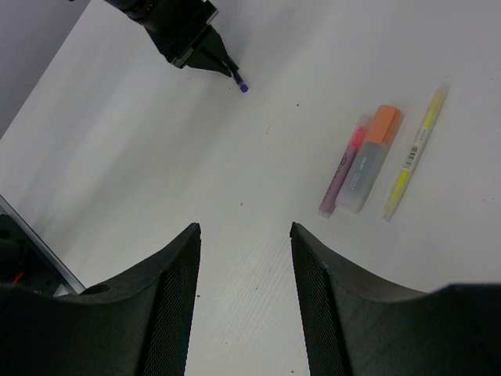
Prompt: Seen from the camera, does reaching the pale yellow pen at <418, 146> from its left put the hand between the pink pen at <327, 205> and the pale yellow pen at <418, 146>? Return JSON.
Response: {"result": "yes"}

Prompt: Setting something down next to the pink pen at <327, 205> but not between the pale yellow pen at <418, 146> and the pink pen at <327, 205>, which side of the pink pen at <327, 205> should it go, left or right? Return JSON.
Response: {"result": "left"}

Prompt: Which side of the orange-red cap at <385, 123> do I nudge, right or left, so it ends up closer to the middle of the image? Return JSON.
Response: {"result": "right"}

Prompt: After a quarter turn clockwise of the image, which of the orange-red cap at <385, 123> or the pink pen at <327, 205> lies closer to the left edge? Return JSON.
Response: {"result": "the pink pen"}

